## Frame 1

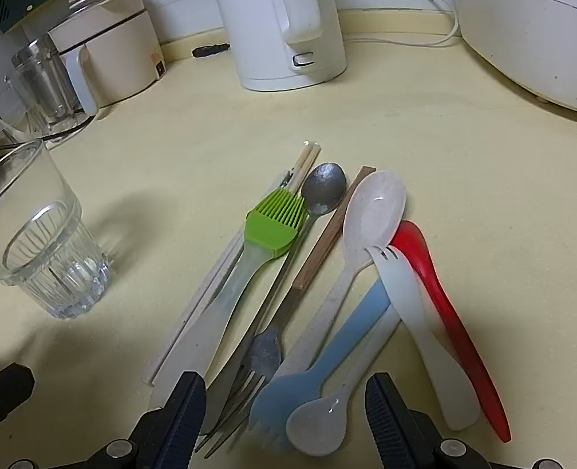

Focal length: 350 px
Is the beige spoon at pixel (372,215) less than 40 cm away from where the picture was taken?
Yes.

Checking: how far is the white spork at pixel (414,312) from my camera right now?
16.6 cm.

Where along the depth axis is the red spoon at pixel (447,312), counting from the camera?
16.3 cm.

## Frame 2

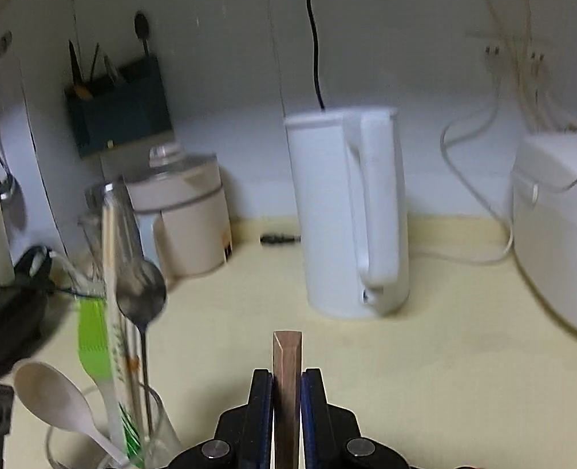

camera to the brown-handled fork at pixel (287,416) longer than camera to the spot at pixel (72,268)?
No.

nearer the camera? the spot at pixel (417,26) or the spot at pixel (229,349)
The spot at pixel (229,349).

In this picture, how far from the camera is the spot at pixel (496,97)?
48.9 cm.

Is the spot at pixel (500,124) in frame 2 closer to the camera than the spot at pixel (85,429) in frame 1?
No.

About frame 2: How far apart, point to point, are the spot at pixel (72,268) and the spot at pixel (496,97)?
77.6 cm.

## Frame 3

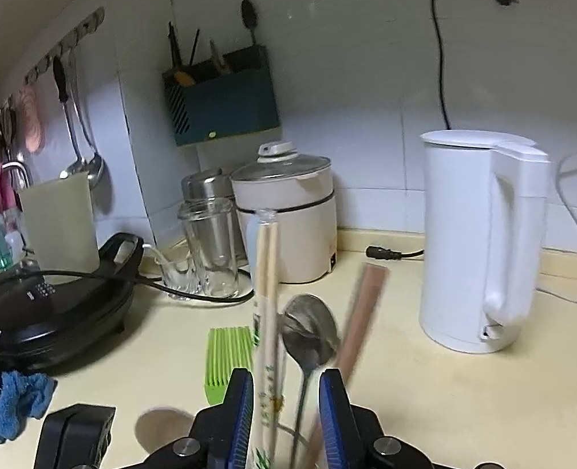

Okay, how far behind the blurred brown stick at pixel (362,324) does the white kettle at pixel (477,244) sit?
18.5 cm.

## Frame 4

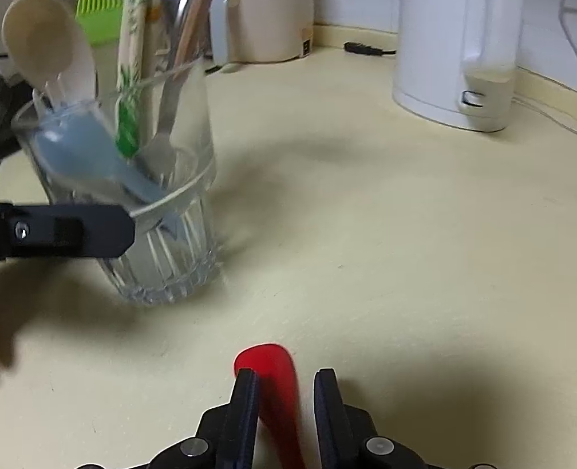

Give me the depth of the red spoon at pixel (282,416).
12.1 cm.

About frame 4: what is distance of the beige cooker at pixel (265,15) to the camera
44.2 cm.

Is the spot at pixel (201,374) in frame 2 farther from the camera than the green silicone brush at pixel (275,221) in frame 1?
Yes.

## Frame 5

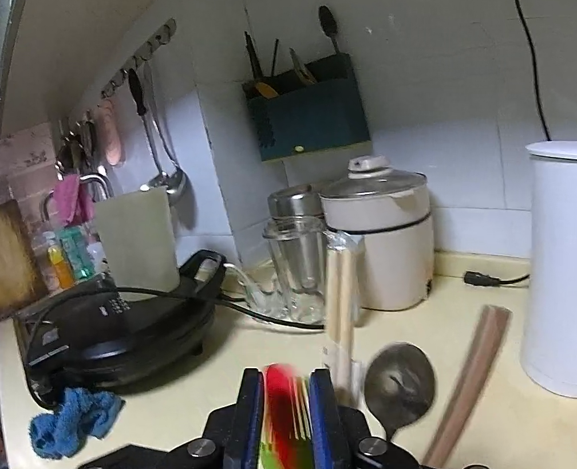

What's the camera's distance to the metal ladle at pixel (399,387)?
11.0 cm.

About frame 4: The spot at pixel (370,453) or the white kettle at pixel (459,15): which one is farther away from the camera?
The white kettle at pixel (459,15).

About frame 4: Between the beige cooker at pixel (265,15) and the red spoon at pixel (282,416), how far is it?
50.6 cm.

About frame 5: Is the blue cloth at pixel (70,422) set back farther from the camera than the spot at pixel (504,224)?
No.

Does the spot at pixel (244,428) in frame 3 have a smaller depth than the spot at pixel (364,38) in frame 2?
Yes.

